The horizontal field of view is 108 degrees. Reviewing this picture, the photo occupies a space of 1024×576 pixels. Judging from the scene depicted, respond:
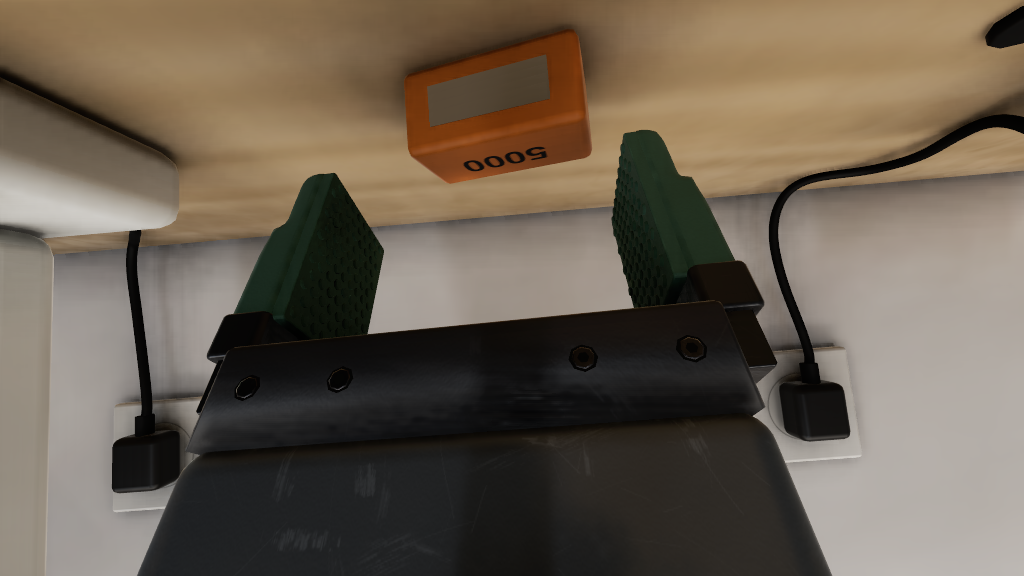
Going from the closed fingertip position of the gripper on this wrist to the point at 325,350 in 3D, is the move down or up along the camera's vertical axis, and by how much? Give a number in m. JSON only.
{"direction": "down", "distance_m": 0.042}

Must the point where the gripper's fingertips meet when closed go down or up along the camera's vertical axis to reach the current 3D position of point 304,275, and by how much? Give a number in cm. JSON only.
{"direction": "down", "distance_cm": 2.7}

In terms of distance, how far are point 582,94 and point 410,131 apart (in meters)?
0.057

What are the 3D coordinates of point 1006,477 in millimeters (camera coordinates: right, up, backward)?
(381, -146, -290)

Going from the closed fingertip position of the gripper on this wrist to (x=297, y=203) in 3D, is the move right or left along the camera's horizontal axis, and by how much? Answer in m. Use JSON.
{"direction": "left", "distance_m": 0.053}

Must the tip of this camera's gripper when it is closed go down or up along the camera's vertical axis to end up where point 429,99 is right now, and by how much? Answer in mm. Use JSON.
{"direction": "up", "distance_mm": 32}

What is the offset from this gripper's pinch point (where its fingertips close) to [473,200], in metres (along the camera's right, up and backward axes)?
(-0.019, 0.032, -0.140)

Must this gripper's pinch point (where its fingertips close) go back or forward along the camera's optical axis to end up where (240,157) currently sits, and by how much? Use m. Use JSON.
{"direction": "forward", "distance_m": 0.051}

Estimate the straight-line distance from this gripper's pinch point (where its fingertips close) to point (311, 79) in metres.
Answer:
0.072

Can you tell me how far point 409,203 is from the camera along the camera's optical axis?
0.263m

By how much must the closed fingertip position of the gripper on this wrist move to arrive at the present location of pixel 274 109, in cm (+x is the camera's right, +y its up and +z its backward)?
(-8.2, 3.8, -1.6)

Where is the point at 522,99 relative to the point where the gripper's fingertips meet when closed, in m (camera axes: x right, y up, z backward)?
(0.012, 0.028, 0.012)

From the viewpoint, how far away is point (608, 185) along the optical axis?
25.9 cm

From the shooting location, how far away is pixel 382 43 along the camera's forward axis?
0.115 metres

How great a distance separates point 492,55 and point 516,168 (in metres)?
0.038

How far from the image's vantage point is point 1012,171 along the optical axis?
0.304 metres

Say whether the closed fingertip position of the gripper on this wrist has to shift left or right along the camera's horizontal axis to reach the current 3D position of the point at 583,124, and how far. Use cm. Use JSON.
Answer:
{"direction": "right", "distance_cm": 3.1}

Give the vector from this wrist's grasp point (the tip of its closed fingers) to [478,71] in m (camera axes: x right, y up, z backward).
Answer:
(-0.002, 0.039, 0.008)

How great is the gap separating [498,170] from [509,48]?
4.0 cm

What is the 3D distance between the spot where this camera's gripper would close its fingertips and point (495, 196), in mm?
139
